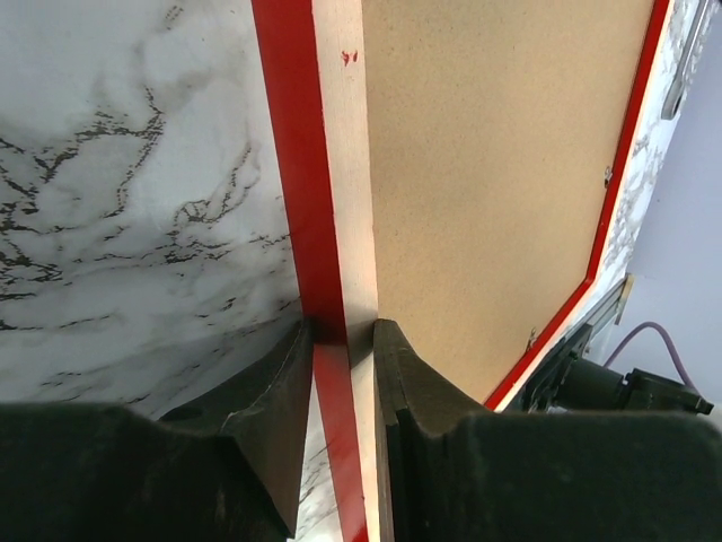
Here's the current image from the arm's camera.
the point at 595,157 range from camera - 12.5in
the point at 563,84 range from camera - 8.9in
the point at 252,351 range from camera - 5.4in
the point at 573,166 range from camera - 11.2in
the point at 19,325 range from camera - 3.4in
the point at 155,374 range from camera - 4.5in
